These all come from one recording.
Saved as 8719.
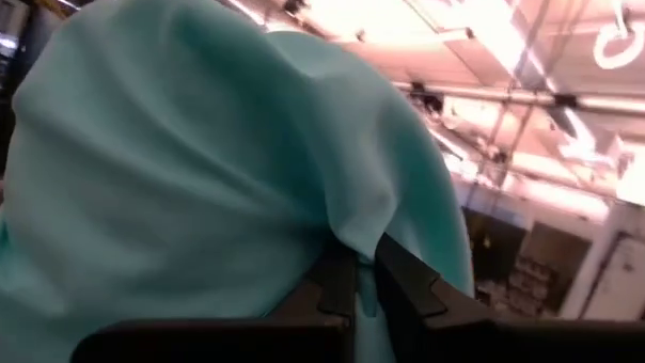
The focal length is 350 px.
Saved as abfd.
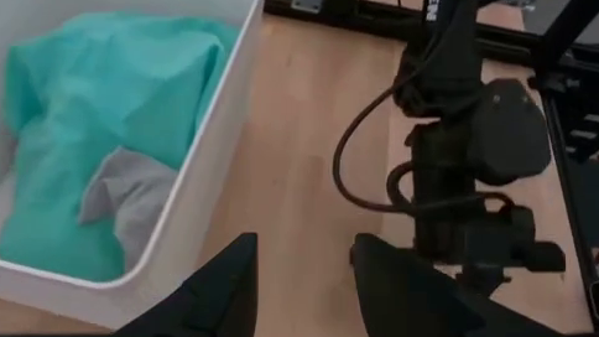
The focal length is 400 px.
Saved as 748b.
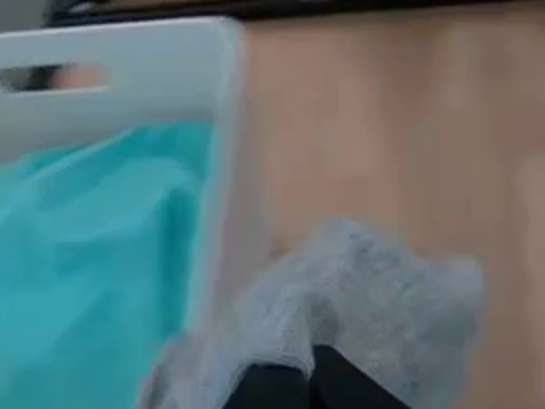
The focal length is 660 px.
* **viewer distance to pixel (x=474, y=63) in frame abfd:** 14 in
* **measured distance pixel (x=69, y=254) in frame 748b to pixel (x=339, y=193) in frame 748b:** 10 in
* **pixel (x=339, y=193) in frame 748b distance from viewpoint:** 23 in
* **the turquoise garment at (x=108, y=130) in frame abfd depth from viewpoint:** 15 in
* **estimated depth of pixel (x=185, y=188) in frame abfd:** 11 in
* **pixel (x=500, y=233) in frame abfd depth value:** 13 in
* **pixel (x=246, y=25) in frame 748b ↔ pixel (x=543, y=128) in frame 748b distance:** 13 in
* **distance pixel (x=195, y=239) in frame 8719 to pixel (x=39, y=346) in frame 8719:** 2 in
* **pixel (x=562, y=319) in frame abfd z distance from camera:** 18 in
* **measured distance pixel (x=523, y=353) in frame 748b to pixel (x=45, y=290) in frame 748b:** 13 in
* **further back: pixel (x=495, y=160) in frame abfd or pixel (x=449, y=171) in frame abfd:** Pixel (x=449, y=171) in frame abfd
